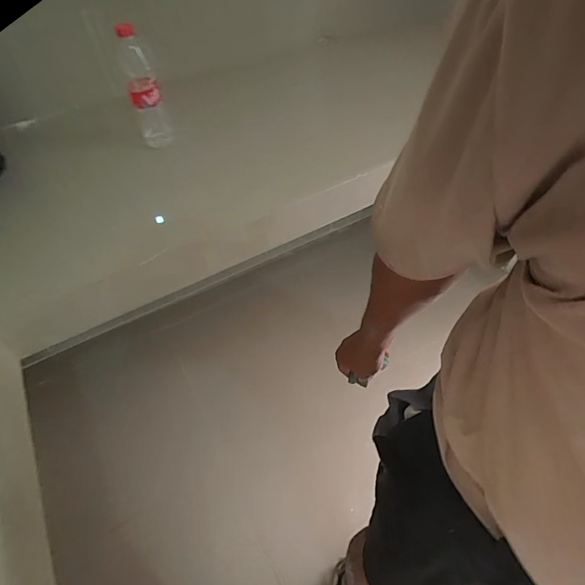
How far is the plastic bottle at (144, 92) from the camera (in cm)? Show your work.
Endpoints: (124, 22), (161, 147)
True span ≈ 25.2 cm
Apparent span = √((161 − 124)² + (147 − 22)²) = 130 px
Focal length ≈ 400 px
Distance = focal length × true span / apparent span = 400 × 25.2 / 130 = 77.5 cm
